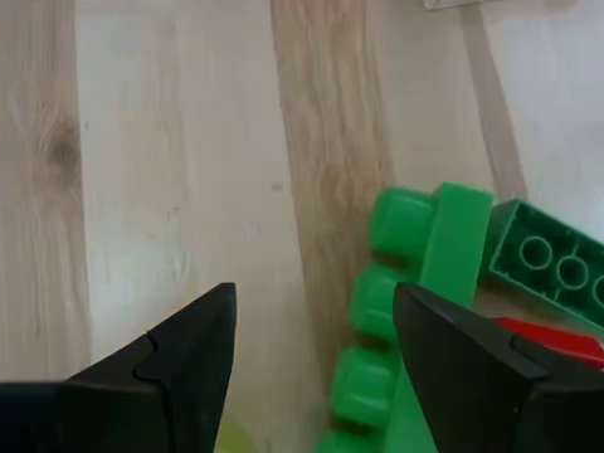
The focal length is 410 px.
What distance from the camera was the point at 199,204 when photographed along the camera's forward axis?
6.70 inches

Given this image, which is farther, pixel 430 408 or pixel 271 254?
pixel 271 254

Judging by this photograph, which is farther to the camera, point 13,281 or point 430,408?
point 13,281

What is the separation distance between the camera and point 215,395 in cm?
8.2

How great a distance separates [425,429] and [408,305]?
0.064m

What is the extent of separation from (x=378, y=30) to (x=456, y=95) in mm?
47

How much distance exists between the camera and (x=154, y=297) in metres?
0.162

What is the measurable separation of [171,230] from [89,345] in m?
0.055

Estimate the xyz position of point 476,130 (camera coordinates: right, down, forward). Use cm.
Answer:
(7.9, -4.4, 18.9)

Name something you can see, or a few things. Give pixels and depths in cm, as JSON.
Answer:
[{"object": "long green brick", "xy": [453, 257], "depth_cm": 14.5}]

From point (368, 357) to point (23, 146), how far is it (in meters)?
0.164

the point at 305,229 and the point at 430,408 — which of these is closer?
the point at 430,408

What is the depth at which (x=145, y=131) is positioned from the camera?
17.2 centimetres

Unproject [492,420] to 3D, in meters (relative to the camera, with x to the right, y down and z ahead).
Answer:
(0.031, 0.032, 0.067)

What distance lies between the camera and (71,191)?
16.5cm

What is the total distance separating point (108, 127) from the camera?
0.561 feet

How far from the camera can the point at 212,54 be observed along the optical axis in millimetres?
181

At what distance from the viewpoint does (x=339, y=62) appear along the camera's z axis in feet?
0.613
